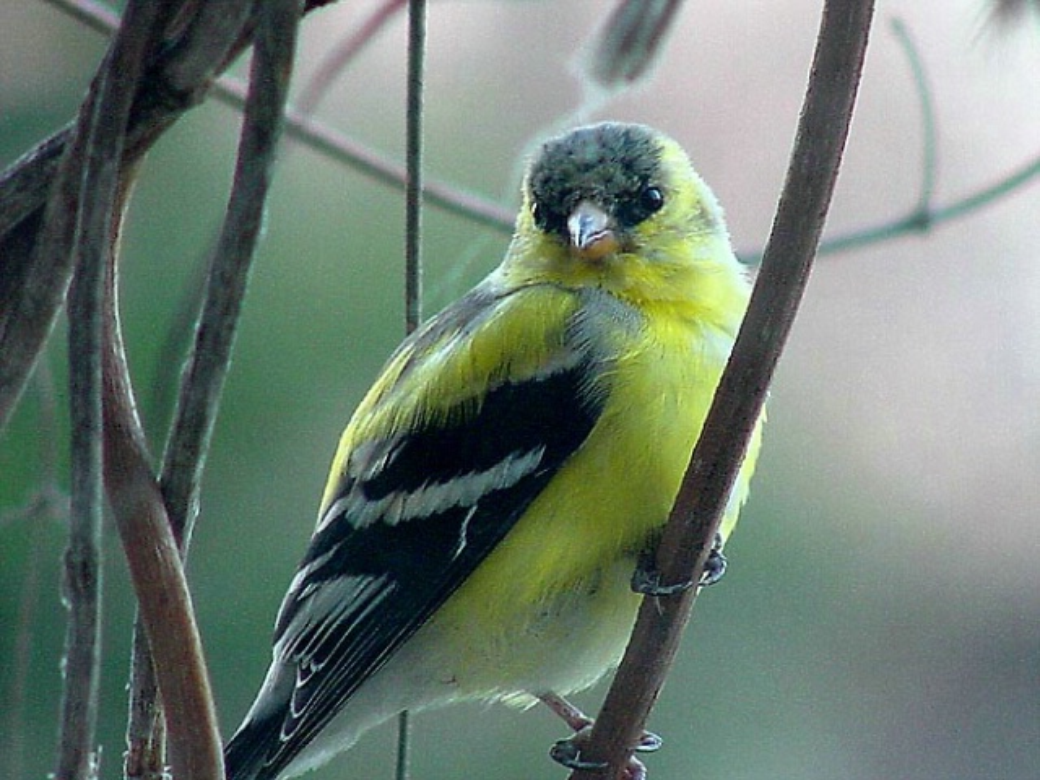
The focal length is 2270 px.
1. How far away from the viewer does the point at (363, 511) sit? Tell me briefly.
Along the camera's viewing axis, the point at (363, 511) is 23.1 cm out.
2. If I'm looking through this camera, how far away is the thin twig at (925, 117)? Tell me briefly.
The z-distance from the camera to the thin twig at (925, 117) is 25.1 cm.
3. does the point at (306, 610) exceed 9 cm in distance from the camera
Yes
